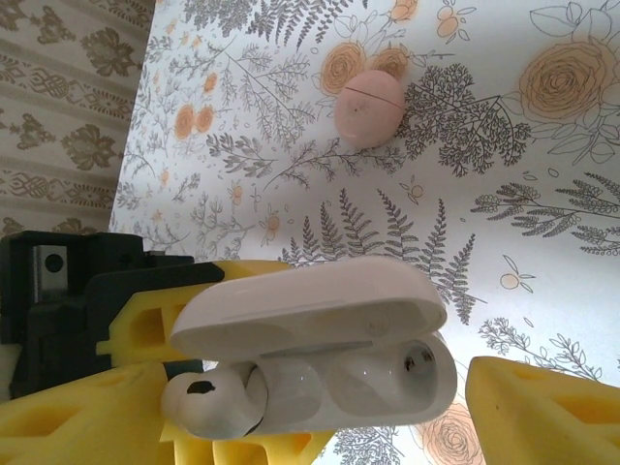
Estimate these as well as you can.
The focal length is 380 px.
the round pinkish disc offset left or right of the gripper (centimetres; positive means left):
-3.4
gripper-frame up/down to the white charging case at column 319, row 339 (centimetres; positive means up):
+1.7
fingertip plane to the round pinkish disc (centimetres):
17.7
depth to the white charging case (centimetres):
8.1
